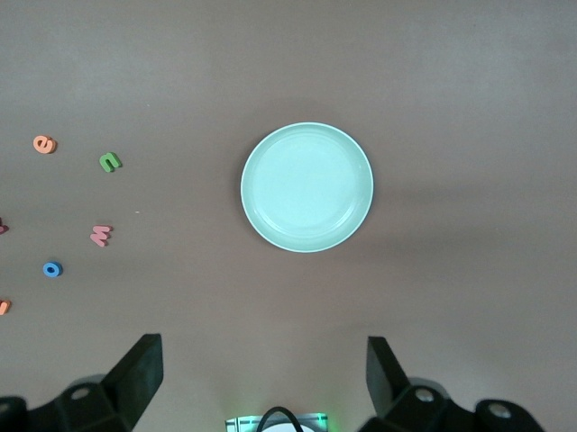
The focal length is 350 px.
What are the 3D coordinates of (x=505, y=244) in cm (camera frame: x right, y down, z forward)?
(36.4, 4.6, 58.7)

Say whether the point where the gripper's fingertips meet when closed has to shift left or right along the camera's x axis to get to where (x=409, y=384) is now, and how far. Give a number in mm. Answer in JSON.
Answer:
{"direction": "right", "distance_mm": 50}

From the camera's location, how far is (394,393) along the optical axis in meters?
0.113

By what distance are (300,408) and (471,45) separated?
2.238ft

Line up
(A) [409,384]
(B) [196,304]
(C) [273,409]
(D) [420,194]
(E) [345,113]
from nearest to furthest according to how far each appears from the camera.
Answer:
(A) [409,384] → (E) [345,113] → (D) [420,194] → (B) [196,304] → (C) [273,409]

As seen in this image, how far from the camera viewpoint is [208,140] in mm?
519

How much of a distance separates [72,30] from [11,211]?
0.949 ft

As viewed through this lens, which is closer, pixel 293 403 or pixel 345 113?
pixel 345 113

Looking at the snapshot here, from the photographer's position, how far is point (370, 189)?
1.724 feet

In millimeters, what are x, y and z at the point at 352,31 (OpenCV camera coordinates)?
(86, -260, 486)

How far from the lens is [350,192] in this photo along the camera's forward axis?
0.543 metres

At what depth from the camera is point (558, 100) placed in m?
0.525

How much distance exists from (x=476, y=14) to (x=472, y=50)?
4.7cm

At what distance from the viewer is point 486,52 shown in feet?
1.644

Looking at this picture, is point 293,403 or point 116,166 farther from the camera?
point 293,403

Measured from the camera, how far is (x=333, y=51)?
1.613ft

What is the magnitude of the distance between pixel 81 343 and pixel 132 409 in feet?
1.952

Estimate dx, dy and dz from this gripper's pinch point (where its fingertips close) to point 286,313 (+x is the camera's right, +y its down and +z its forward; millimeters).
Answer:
(3, 108, 443)

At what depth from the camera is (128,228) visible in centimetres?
55.1

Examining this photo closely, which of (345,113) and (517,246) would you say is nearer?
(345,113)

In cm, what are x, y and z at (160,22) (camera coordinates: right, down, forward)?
(-17.8, -26.7, 47.1)

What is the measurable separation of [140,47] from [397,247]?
0.490m

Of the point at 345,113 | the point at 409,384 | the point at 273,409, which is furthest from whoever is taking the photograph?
the point at 273,409

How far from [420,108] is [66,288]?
25.04 inches

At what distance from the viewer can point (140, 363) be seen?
0.128m

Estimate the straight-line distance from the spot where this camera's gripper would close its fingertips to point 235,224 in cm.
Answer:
40.4

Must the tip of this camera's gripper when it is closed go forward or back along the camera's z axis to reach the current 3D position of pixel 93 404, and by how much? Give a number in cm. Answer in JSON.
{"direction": "back", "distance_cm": 6.2}
